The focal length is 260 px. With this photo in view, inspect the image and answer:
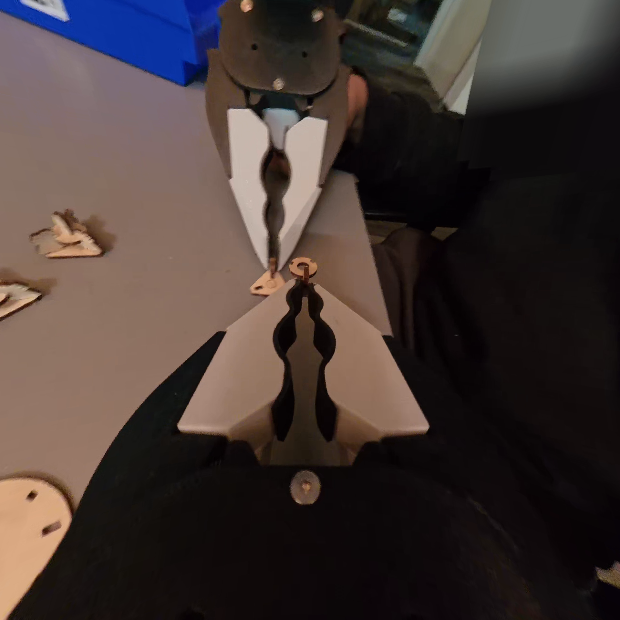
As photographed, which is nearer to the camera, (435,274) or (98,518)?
(98,518)

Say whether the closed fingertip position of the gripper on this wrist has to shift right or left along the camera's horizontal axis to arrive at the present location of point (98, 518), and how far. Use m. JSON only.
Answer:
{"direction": "left", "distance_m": 0.040}

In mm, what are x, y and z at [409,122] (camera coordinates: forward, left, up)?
(272, -104, 196)

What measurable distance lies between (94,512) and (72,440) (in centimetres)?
10.7

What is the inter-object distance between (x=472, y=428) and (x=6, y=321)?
0.22 metres

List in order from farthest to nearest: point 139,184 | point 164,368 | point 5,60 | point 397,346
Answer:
point 5,60, point 139,184, point 164,368, point 397,346

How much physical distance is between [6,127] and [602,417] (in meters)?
0.48

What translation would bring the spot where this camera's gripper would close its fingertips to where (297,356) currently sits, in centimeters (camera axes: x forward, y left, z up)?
(2.3, 0.9, -4.6)

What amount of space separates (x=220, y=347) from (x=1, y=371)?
131mm

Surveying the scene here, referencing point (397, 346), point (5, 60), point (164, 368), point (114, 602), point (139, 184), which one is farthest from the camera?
point (5, 60)

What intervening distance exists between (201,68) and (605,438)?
1.686ft

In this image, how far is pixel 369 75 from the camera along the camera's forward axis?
248.2 cm

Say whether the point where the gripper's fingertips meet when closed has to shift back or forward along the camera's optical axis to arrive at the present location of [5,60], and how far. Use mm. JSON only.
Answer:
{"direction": "forward", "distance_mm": 80}

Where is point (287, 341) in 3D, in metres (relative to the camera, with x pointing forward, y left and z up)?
(0.099, 0.009, -0.012)

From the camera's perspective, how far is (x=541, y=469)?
20.6 centimetres

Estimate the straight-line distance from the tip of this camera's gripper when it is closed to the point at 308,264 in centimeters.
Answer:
1.9

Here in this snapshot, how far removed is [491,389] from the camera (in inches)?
8.96

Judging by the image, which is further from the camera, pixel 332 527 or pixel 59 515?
pixel 59 515

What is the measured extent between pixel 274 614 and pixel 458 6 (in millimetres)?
4121

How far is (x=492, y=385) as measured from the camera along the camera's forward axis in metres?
0.23

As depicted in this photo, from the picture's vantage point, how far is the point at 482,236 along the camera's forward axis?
27.1 cm

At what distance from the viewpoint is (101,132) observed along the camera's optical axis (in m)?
0.22

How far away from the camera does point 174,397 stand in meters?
0.07

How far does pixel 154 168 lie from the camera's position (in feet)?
0.72

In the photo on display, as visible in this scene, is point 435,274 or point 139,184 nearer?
point 139,184

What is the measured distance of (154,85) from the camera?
0.28 m

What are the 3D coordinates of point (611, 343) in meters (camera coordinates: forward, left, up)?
(0.183, -0.212, -0.023)
